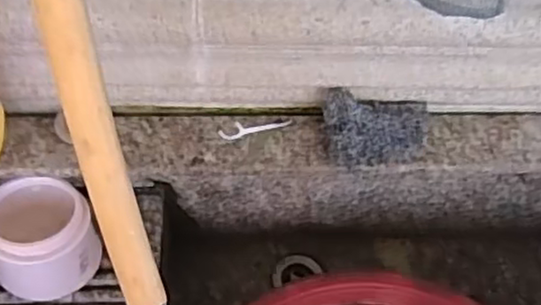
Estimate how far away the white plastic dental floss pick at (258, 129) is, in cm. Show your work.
Edge pixels: (220, 138), (291, 118)
True span ≈ 6.8 cm
Apparent span = √((291 - 220)² + (138 - 118)²) = 74 px
Focal length ≈ 680 px
Distance = focal length · true span / apparent span = 680 · 6.8 / 74 = 62.5 cm
